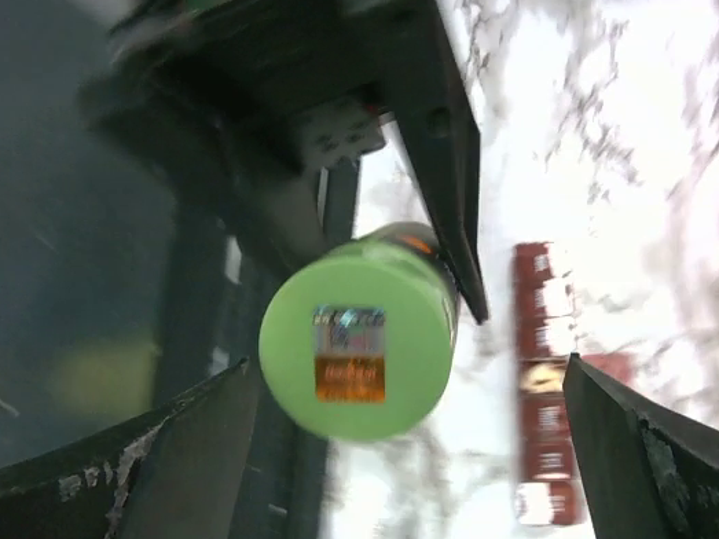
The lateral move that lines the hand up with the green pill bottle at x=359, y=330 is 1.2 cm to the left.
